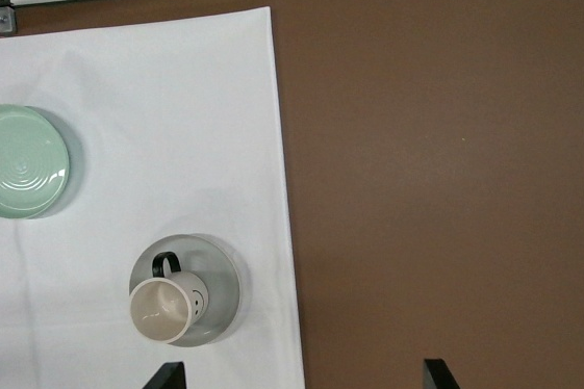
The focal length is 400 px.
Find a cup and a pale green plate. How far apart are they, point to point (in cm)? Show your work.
Cup: at (168, 303), depth: about 66.3 cm
Pale green plate: at (31, 152), depth: about 66.4 cm
Gap across the image: about 33.9 cm
Depth gap = 66.4 - 66.3 = 0.1 cm
Distance = sqrt(gap across the image^2 + depth gap^2) = sqrt(33.9^2 + 0.1^2) = 33.9 cm
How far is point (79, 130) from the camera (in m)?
0.667
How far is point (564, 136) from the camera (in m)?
0.615
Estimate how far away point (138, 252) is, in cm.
66.9
